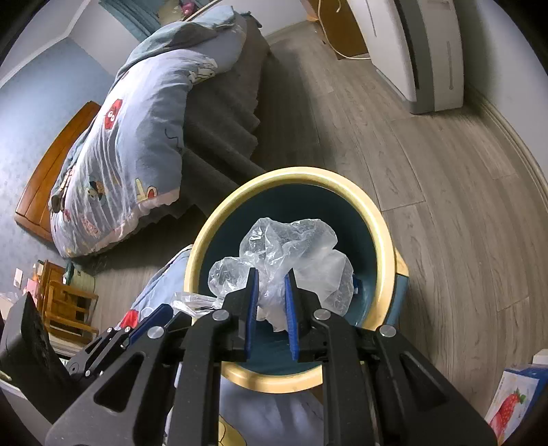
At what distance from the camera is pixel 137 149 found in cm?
25.6

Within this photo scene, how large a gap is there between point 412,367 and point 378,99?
0.81 metres

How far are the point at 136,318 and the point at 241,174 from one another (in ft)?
1.28

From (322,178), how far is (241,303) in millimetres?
181

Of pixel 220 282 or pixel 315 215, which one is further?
pixel 315 215

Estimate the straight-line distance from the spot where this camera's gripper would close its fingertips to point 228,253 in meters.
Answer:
0.20

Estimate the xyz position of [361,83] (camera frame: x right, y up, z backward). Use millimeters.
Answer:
(376, 589, -673)

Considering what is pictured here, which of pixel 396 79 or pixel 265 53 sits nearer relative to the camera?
pixel 396 79

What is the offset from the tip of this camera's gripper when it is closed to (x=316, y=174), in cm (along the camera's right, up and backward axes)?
(5.2, 9.4, -10.6)

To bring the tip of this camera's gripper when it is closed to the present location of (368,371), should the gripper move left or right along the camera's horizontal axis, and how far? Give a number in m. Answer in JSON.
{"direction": "right", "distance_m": 0.036}

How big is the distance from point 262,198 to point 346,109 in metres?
0.58

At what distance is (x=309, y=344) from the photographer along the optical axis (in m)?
0.07

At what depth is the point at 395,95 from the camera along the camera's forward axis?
1.834ft

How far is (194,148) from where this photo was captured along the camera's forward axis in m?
0.39

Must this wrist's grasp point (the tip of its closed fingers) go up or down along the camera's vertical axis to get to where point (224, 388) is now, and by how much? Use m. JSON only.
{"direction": "down", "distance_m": 0.164}

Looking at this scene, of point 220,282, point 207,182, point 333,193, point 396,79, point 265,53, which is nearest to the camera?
point 220,282

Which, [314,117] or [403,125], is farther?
[314,117]

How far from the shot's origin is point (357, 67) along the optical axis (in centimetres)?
73.9

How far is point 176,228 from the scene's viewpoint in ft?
2.65

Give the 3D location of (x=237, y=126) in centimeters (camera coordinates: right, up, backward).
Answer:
(-8.8, 25.6, -50.1)

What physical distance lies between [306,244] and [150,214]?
1.922ft

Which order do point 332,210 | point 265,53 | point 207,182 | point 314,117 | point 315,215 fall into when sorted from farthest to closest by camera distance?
point 265,53 → point 314,117 → point 207,182 → point 315,215 → point 332,210

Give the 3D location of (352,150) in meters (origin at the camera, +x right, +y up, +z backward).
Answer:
(0.236, 0.215, -0.555)

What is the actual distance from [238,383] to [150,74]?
0.48 metres

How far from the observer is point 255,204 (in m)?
0.30

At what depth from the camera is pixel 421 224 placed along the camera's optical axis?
0.38m

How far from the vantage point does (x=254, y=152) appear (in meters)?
0.78
